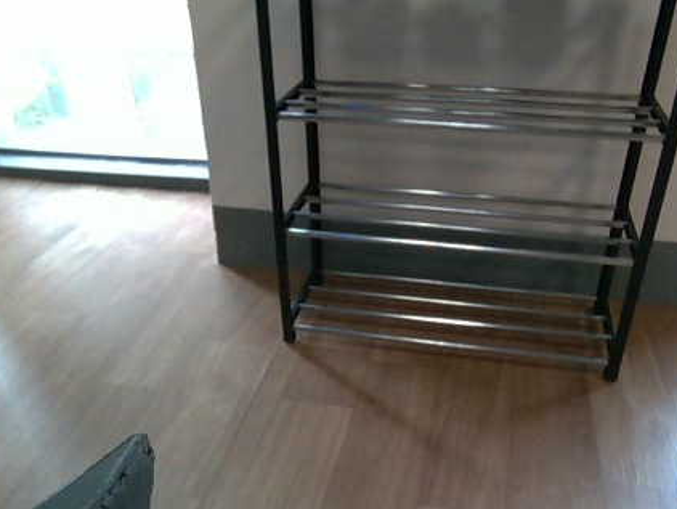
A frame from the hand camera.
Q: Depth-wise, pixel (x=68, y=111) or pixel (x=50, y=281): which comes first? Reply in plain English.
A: Pretty sure it's pixel (x=50, y=281).
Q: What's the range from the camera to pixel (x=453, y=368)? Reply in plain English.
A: The depth is 36.6 inches.
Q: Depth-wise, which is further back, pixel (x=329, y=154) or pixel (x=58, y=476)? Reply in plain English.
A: The farther one is pixel (x=329, y=154).
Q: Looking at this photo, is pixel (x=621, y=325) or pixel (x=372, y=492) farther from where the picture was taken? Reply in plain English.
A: Pixel (x=621, y=325), it's more distant.
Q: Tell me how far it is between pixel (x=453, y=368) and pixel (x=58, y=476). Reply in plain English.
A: I get 21.5 inches.
